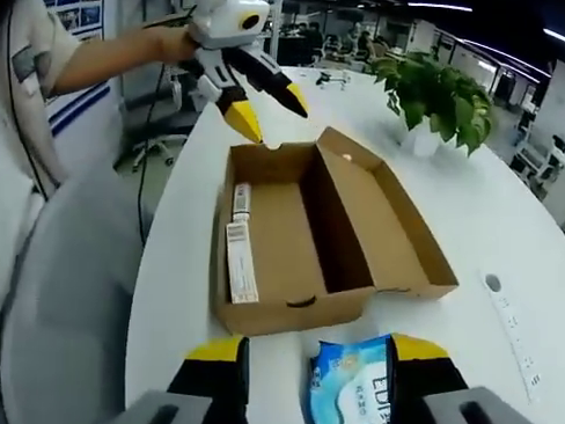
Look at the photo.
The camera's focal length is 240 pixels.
[INFO] the open shoe box @ column 316, row 231-to-point column 378, row 78 depth gap (inches): 8
